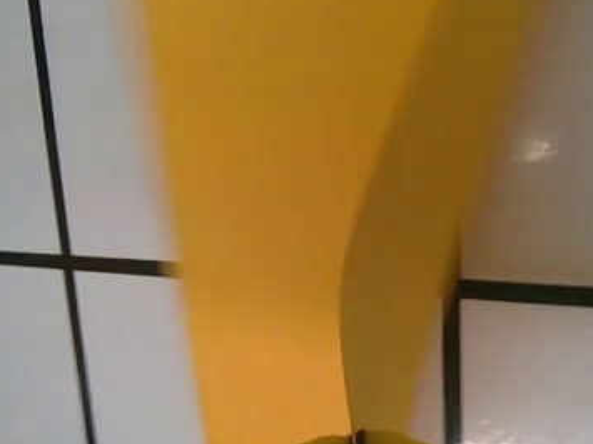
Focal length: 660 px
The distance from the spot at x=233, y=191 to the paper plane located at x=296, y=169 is 0.5 inches.
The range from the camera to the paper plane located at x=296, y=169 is 4.6 inches.
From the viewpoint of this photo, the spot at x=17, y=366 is 7.5 inches away.
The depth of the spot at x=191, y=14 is 4.6 inches.
